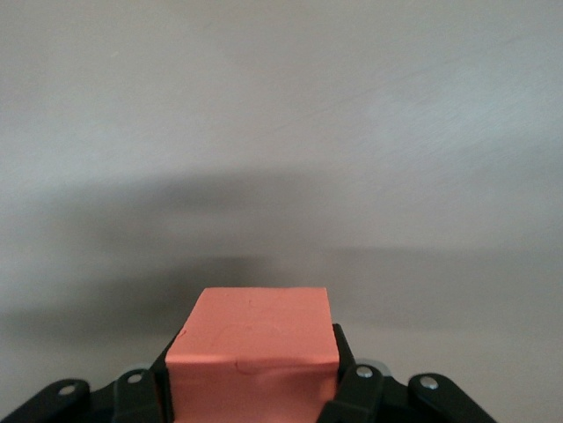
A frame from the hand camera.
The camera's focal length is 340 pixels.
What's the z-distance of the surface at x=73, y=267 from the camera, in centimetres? 30.5 centimetres
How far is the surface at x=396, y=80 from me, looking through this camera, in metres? 0.250 metres
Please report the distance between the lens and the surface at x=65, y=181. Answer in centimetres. 29.3 centimetres
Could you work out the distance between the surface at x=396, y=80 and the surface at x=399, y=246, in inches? 4.9 inches
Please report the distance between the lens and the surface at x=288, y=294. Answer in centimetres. 16.6 centimetres
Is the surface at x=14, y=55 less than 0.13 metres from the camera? no
